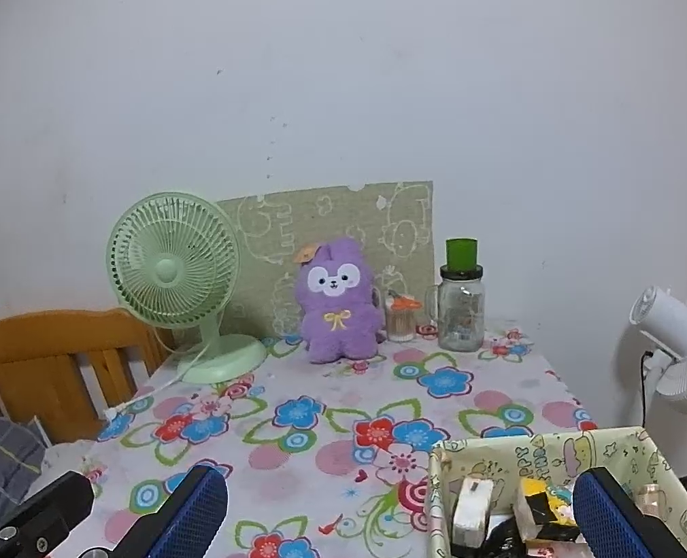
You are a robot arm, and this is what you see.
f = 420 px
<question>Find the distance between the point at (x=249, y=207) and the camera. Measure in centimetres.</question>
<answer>79.1 centimeters.</answer>
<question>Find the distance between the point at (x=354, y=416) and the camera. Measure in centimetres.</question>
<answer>53.4 centimeters.</answer>
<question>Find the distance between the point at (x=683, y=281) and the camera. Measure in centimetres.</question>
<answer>75.5 centimeters.</answer>
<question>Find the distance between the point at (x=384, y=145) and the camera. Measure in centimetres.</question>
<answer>74.7 centimeters.</answer>
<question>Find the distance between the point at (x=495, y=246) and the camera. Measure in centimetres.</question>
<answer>78.0 centimeters.</answer>
